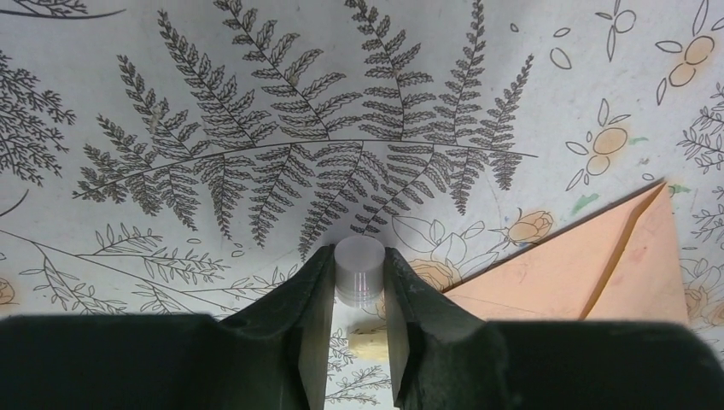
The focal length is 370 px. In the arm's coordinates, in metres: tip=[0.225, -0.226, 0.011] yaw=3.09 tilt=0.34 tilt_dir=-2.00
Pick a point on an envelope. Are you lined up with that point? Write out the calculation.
Envelope: pixel (599, 273)
Going straight down, the gripper lands at: (358, 255)
Error right in the picture ≈ 0.113 m
Error up in the picture ≈ -0.021 m
Picture right, in the arm's axes = (cos(yaw), sin(yaw)) = (cos(3.09), sin(3.09)) = (-0.999, 0.052)
Picture up, in the arm's axes = (-sin(yaw), cos(yaw)) = (-0.052, -0.999)
Move = error right × picture right + error up × picture up = 0.113 × (-0.999, 0.052) + (-0.021) × (-0.052, -0.999) = (-0.112, 0.027) m
Goal = tip + move = (0.225, -0.226) + (-0.112, 0.027) = (0.113, -0.199) m
Length of the move = √((-0.112)² + 0.027²) = 0.115 m
Lined up (within 0.02 m)? 0.115 ≥ 0.02, so no
